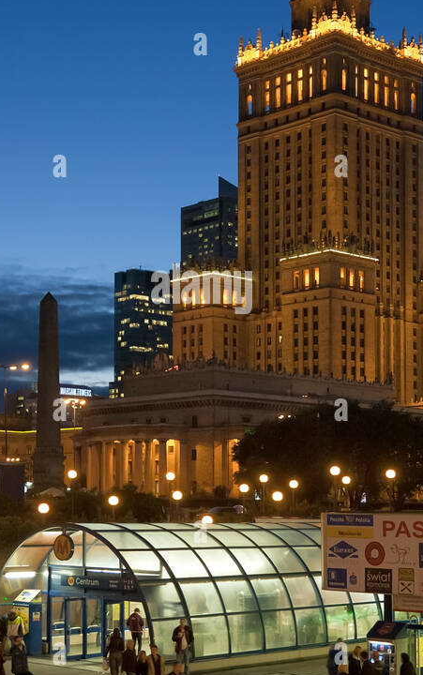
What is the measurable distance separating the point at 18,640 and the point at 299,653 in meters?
9.52

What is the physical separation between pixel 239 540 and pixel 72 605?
516 centimetres

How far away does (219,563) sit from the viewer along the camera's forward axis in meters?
31.5

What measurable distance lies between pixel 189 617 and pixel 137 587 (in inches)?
67.4

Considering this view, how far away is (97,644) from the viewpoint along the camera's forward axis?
32.6 meters

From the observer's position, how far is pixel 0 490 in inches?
2844

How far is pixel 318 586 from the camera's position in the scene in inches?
1319

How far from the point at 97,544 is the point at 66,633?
107 inches

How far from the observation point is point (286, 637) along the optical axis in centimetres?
3230

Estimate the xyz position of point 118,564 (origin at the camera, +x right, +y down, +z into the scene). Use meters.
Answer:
(-2.54, 6.22, 31.10)

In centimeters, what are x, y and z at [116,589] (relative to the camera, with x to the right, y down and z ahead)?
(-245, 653, 2949)

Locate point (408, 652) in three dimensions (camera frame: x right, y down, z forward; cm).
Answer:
(453, 727, 2627)

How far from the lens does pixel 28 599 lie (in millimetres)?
32705

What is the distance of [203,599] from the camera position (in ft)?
99.0

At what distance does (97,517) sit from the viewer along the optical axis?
67487 millimetres

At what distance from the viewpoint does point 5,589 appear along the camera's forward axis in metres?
33.2

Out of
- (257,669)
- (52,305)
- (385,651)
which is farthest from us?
(52,305)

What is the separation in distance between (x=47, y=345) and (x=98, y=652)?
35.0 m

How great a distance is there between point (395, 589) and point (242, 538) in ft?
27.4

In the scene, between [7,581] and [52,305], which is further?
[52,305]

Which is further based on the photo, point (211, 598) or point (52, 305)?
point (52, 305)

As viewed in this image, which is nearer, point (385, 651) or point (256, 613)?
point (385, 651)

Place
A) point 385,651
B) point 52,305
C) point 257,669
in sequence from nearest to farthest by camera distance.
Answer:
point 385,651
point 257,669
point 52,305
